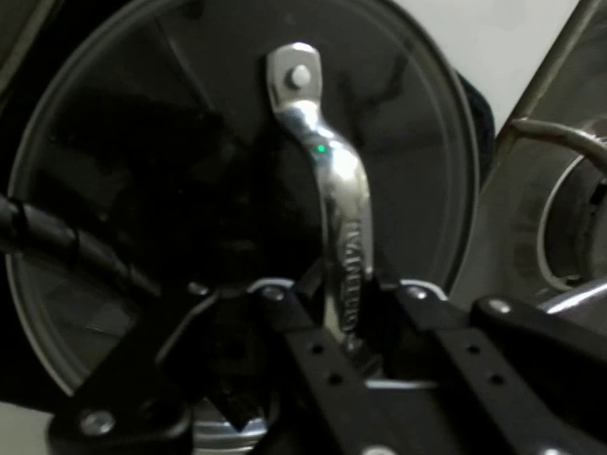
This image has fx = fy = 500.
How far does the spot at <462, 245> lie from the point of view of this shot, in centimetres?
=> 20.6 cm
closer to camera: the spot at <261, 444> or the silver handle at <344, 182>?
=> the spot at <261, 444>
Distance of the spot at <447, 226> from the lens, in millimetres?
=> 204 mm
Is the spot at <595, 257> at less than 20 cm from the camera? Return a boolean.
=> false
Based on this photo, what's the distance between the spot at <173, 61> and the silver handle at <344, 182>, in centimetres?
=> 6.1 cm
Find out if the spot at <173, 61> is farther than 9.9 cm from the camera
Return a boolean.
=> true
